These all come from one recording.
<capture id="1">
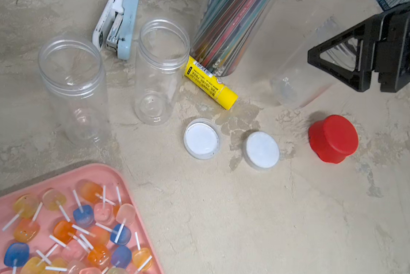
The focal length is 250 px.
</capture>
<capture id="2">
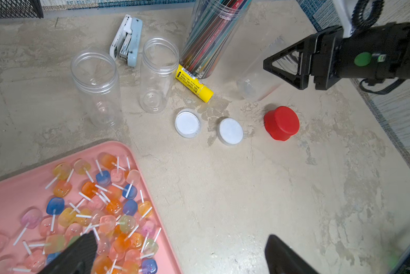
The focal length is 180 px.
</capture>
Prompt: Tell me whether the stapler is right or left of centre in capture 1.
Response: left

